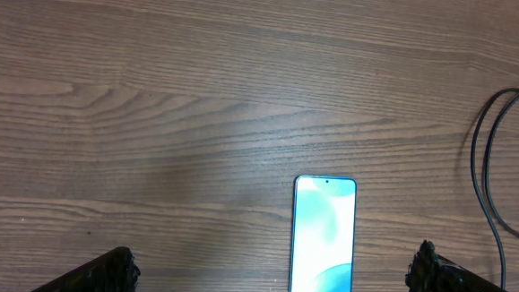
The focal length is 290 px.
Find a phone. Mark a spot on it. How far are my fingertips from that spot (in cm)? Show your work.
Where the fingertips would meet: at (274, 264), depth ≈ 9.5 cm
Phone: at (325, 193), depth ≈ 34.4 cm
Ahead = object depth - fingertip depth = 34.4 - 9.5 = 24.9 cm
Right of the fingertips ≈ 5.8 cm
Down from the fingertips ≈ 0.4 cm
Total distance = sqrt(ahead^2 + right^2 + down^2) = sqrt(24.9^2 + 5.8^2 + 0.4^2) = 25.6 cm
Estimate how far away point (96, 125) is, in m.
0.31
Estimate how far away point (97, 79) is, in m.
0.31
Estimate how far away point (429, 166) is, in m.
0.38
